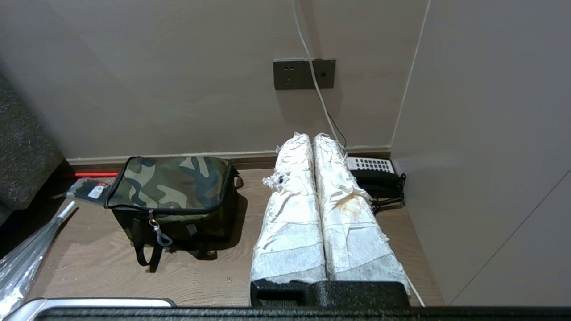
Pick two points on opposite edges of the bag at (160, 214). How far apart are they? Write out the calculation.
Real size ≈ 31.7 cm
Edge pixels: (113, 214), (235, 214)
Size in the image = 235 − 113 = 122 px
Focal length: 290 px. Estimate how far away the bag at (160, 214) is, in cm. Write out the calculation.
Distance from the camera = focal length × real size ÷ size in the image = 290 × 31.7 ÷ 122 = 75.4 cm
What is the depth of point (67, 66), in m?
0.79
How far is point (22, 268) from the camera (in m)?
0.77
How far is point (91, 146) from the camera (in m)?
0.99
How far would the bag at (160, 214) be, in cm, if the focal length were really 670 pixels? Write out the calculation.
Distance from the camera = focal length × real size ÷ size in the image = 670 × 31.7 ÷ 122 = 174.1 cm
